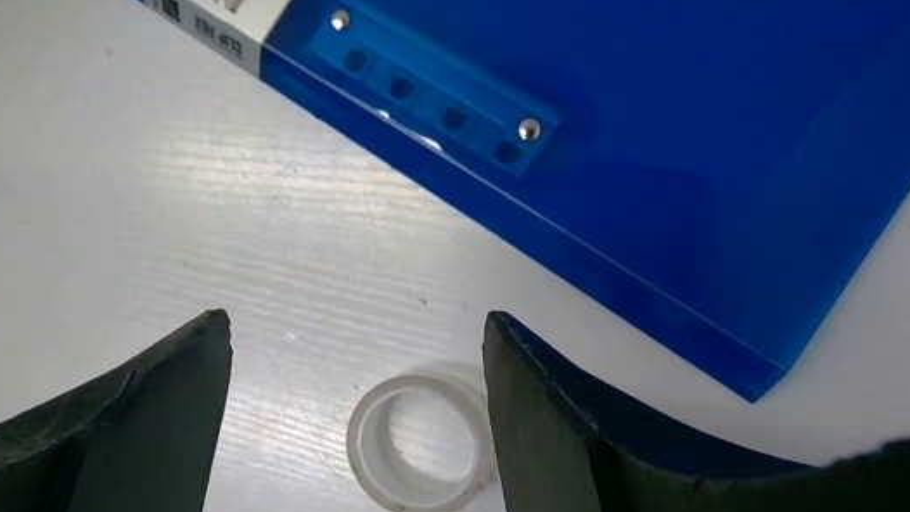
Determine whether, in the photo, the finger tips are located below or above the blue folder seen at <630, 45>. The finger tips appear below the blue folder seen at <630, 45> in the photo.
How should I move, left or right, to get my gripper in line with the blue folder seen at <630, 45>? I'm going with right.
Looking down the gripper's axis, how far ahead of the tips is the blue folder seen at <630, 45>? 5.0 inches forward.
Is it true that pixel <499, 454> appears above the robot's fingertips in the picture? No.
